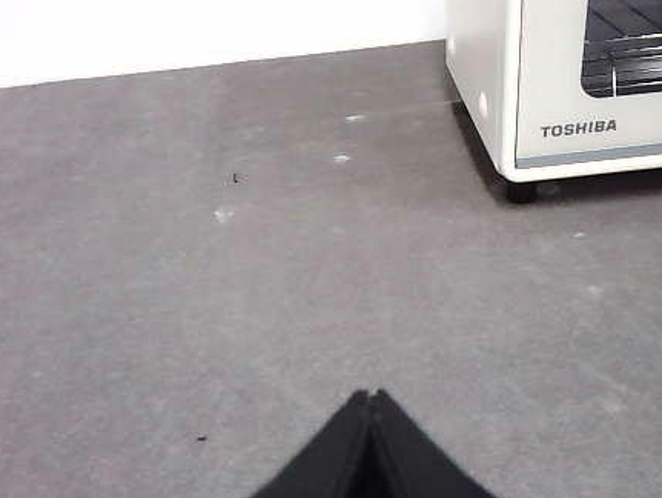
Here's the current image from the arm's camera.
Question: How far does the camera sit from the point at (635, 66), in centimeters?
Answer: It's 36.2cm away.

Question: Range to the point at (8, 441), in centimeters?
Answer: That's 29.7cm.

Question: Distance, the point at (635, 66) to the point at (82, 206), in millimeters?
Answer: The distance is about 349mm.

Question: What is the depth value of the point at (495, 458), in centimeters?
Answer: 26.1cm, roughly.

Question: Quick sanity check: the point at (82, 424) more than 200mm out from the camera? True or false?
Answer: true

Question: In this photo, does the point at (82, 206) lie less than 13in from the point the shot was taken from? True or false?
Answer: false

